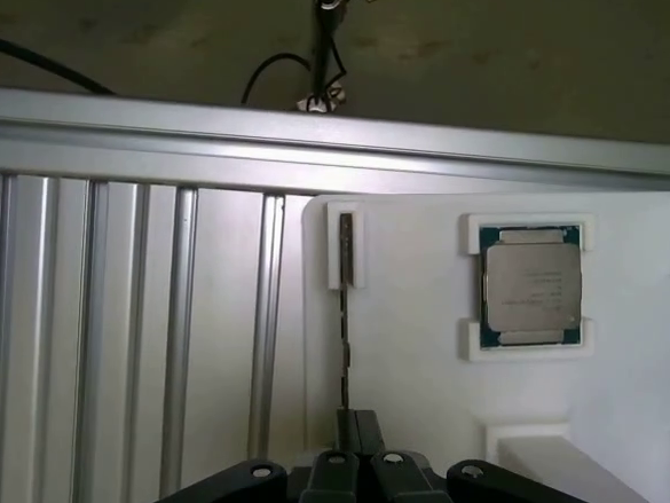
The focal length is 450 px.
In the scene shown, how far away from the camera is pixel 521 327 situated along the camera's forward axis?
0.197 m

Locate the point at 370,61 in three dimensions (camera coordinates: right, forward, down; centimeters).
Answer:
(8.4, 107.4, -45.2)

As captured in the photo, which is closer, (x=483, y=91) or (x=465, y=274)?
(x=465, y=274)

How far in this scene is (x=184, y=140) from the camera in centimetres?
20.7

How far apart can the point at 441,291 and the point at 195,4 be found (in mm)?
1093

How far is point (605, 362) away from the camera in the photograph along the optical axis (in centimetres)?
21.2

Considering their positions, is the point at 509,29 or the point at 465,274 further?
the point at 509,29

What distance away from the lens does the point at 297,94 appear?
1.054m

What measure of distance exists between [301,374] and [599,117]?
1195mm

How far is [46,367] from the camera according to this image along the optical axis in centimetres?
20.0

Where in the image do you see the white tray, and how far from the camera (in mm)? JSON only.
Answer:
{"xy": [415, 353], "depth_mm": 205}

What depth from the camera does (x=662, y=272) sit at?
0.703 ft

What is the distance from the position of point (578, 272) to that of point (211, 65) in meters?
1.031

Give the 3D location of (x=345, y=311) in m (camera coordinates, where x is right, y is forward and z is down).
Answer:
(0.004, 0.177, 0.023)

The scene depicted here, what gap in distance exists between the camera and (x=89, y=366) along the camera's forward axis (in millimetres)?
203

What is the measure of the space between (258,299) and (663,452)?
0.205m

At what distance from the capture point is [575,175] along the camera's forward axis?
0.221 m
